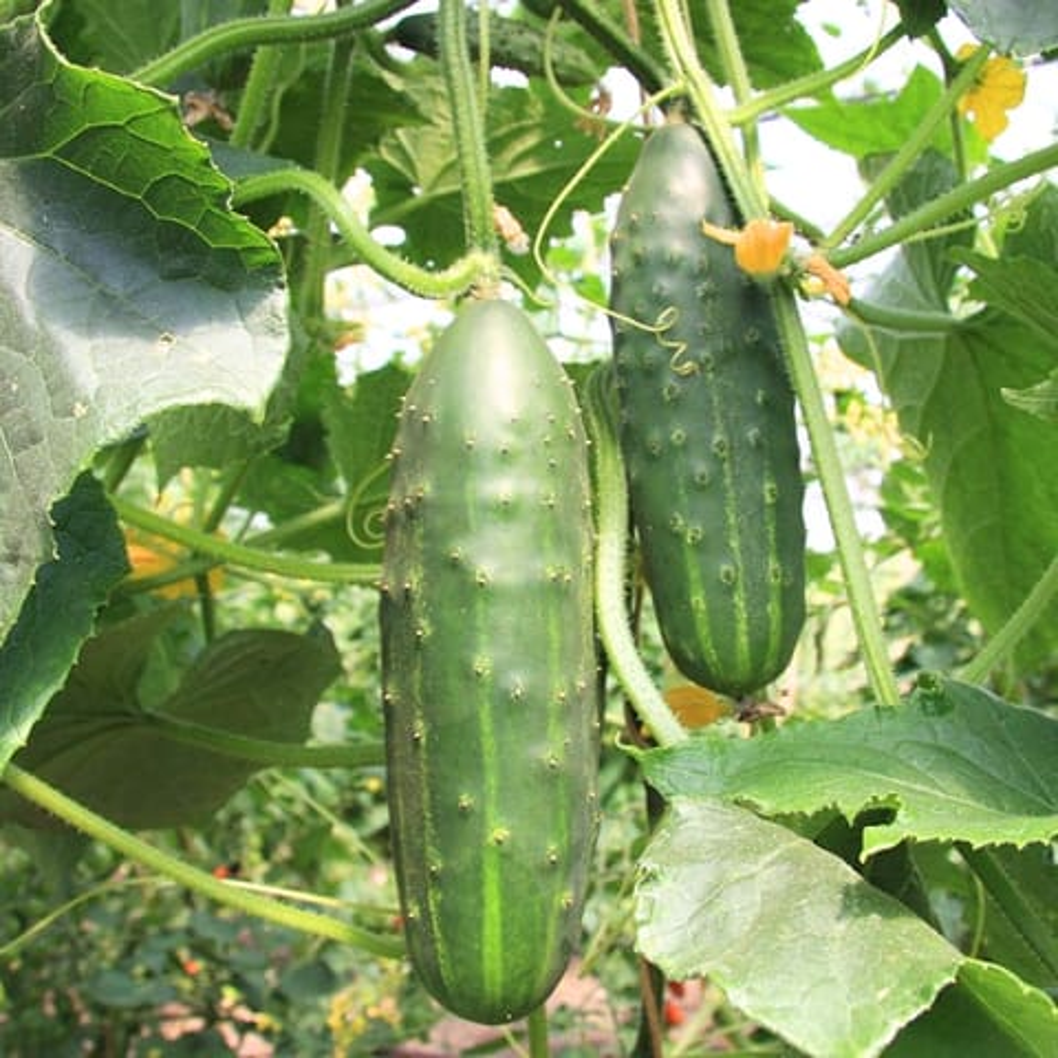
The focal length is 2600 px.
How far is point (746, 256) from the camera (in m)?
0.644
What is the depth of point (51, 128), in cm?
57.1
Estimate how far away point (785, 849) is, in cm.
55.7
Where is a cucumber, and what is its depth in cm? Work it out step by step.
Location: (492, 664)
Opposite edges: (492, 300), (492, 1021)
Apparent size = 1021 - 300 = 721 px
Physical size ≈ 16.6 cm
Distance from the camera = focal length * physical size / apparent size = 2600 * 16.6 / 721 = 59.9 cm
